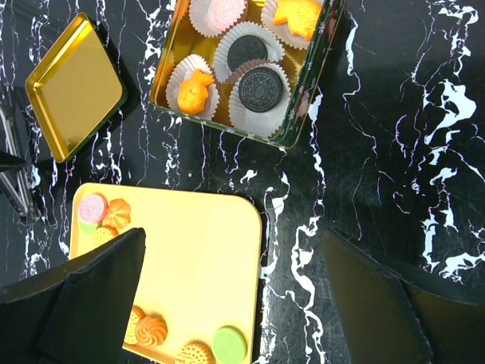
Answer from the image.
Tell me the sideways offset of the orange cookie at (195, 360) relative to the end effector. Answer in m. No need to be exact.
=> Should be 0.05 meters to the left.
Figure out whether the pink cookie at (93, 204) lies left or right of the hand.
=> Left for the pink cookie at (93, 204).
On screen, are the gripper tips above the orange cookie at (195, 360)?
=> Yes.
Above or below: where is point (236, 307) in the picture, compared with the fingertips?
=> Point (236, 307) appears below the fingertips in the picture.
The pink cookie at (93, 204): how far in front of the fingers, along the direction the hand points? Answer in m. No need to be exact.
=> 0.20 meters from the fingertips.
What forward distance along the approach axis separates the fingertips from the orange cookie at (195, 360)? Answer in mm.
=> Something like 5 millimeters.
